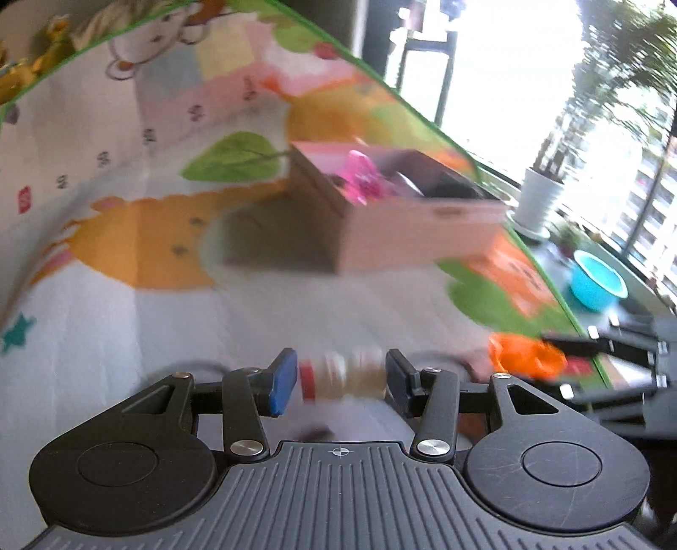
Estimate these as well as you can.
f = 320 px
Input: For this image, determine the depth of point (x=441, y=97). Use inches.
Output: approximately 99.2 inches
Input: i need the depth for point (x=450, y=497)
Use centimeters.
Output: approximately 4.5 centimeters
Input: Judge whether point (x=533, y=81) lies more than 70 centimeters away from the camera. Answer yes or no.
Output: yes
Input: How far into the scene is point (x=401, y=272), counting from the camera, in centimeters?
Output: approximately 29.3 centimeters
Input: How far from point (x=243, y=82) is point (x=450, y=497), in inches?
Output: approximately 23.2 inches
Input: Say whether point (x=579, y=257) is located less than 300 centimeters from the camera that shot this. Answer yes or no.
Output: yes
